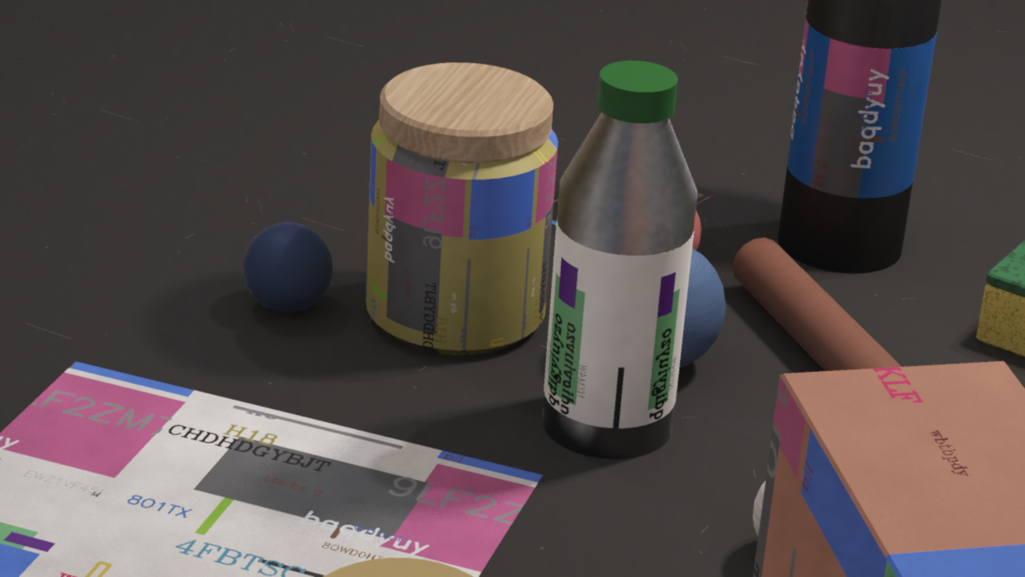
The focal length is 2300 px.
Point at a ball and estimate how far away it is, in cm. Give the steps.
Location: (287, 267)
Opposite edges: (243, 267), (332, 267)
Size in the image = 332 - 243 = 89 px
True size ~ 3.9 cm
Distance = focal length * true size / size in the image = 2300 * 3.9 / 89 = 100.8 cm
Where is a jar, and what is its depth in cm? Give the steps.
Location: (460, 207)
Opposite edges: (457, 354), (466, 62)
Size in the image = sqrt((466 - 457)**2 + (354 - 62)**2) = 292 px
True size ~ 12.8 cm
Distance = focal length * true size / size in the image = 2300 * 12.8 / 292 = 100.8 cm
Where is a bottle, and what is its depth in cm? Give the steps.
Location: (621, 272)
Opposite edges: (601, 457), (641, 61)
Size in the image = sqrt((641 - 601)**2 + (457 - 61)**2) = 398 px
True size ~ 16.3 cm
Distance = focal length * true size / size in the image = 2300 * 16.3 / 398 = 94.2 cm
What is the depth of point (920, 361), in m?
1.018
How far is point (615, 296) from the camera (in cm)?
89.7
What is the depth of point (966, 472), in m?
0.552
